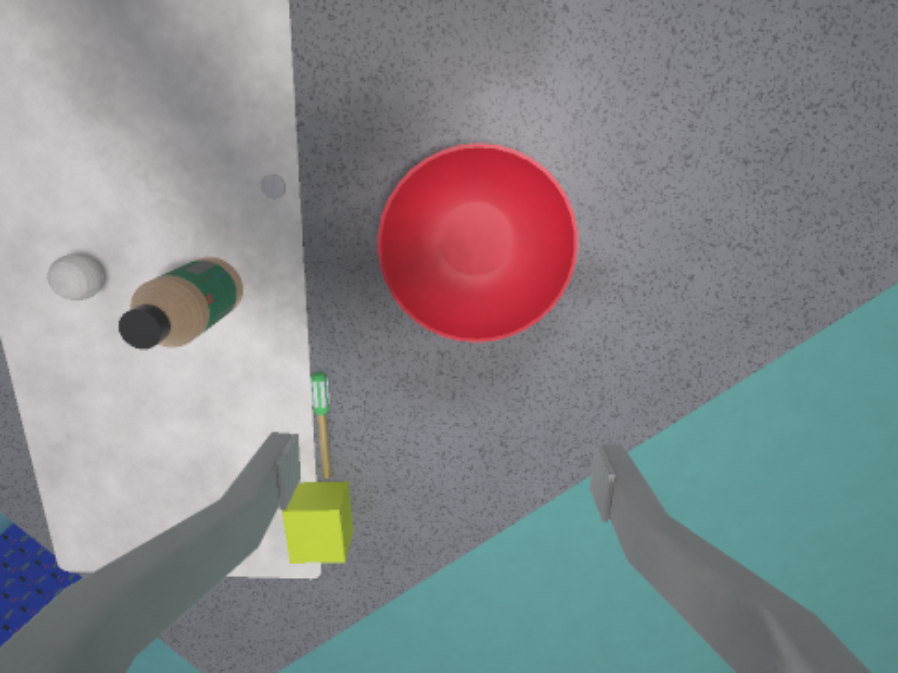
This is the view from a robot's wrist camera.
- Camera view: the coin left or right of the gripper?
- left
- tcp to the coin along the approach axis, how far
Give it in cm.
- 33.5 cm
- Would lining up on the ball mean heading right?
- no
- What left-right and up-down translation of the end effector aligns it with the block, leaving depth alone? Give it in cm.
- left 13.1 cm, down 26.2 cm
